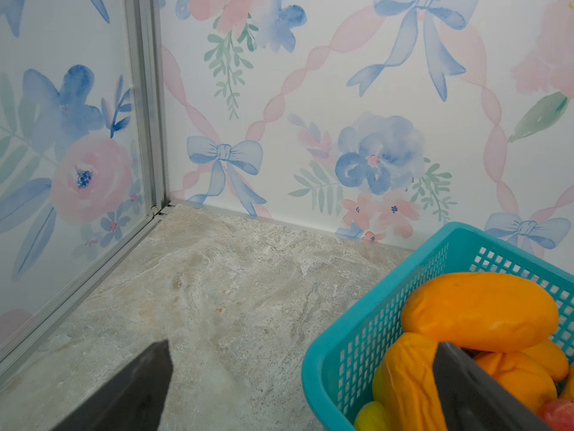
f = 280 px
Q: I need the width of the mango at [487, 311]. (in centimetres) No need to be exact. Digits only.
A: 7
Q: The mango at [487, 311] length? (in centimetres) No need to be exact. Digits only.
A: 14
